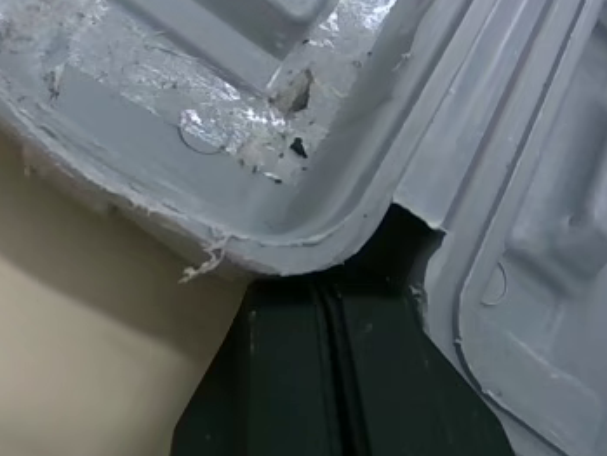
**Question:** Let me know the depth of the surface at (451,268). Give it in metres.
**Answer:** Depth: 0.086 metres.

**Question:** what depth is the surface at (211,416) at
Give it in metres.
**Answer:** Estimated at 0.067 metres.

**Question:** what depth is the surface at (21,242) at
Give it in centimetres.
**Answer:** 9.2 centimetres, roughly.

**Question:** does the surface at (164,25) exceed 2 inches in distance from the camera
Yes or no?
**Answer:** yes

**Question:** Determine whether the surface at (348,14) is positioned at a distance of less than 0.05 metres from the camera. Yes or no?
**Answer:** no

